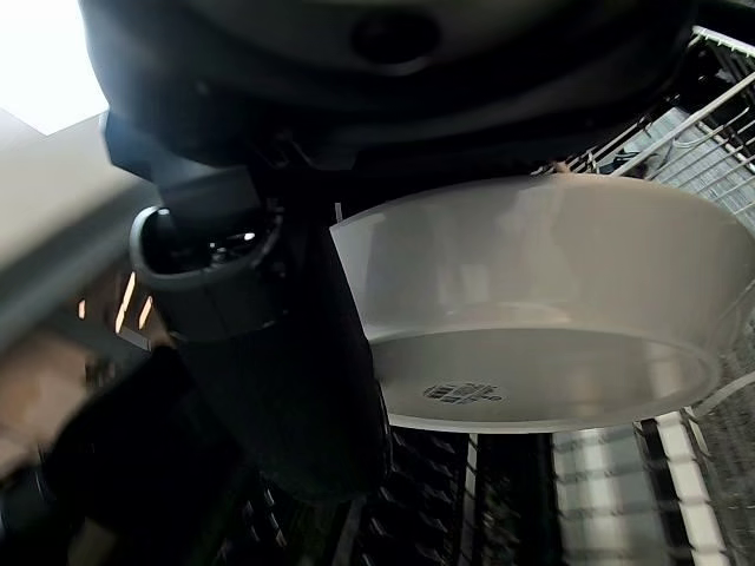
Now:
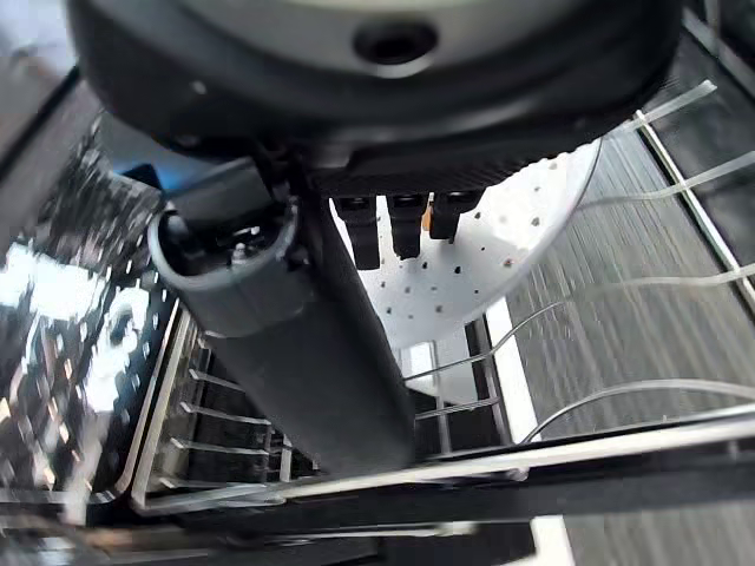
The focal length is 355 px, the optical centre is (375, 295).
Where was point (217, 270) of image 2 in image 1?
moved
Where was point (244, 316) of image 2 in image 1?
on the gripper
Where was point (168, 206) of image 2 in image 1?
on the gripper
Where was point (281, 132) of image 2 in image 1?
on the gripper
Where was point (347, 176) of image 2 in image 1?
on the gripper
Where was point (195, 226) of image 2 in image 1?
on the gripper
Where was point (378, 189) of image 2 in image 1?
on the gripper
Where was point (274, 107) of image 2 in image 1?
on the gripper
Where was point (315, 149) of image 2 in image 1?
on the gripper
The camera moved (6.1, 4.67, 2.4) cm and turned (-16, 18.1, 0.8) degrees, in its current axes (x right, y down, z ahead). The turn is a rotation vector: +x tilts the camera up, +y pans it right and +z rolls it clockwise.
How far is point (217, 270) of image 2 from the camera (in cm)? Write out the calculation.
In image 1: it moved, so can't triangulate
Estimated depth: about 5.6 cm
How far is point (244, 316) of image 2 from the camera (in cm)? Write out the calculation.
In image 1: it moves with the camera, so can't triangulate
Estimated depth: about 6.0 cm
